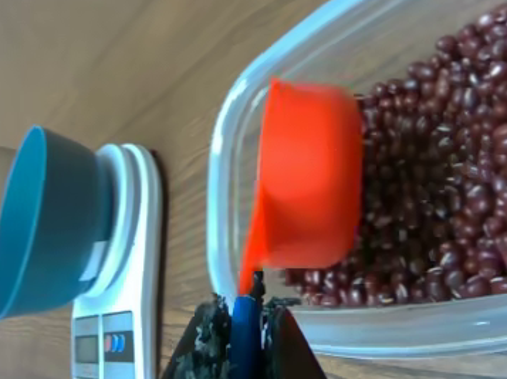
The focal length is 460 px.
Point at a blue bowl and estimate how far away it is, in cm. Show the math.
Pixel: (56, 207)
Opposite edges: (35, 313), (71, 140)
Size in the image = √((71 − 35)² + (313 − 140)²) = 177 px
True size ≈ 14.2 cm
Depth = focal length × true size / size in the image = 460 × 14.2 / 177 = 36.9 cm
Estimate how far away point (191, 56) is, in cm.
43.5
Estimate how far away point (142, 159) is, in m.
0.411
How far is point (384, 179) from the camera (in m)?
0.183
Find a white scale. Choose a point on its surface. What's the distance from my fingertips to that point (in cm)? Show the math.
Where the fingertips would meet: at (258, 330), depth ≈ 9.5 cm
White scale: at (112, 321), depth ≈ 38.6 cm
Forward = object depth − fingertip depth = 38.6 − 9.5 = 29.1 cm
Right of the fingertips ≈ -12.3 cm
Down from the fingertips ≈ 10.0 cm
Straight-line distance = √(forward² + right² + down²) = √(29.1² + (-12.3)² + 10.0²) = 33.1 cm
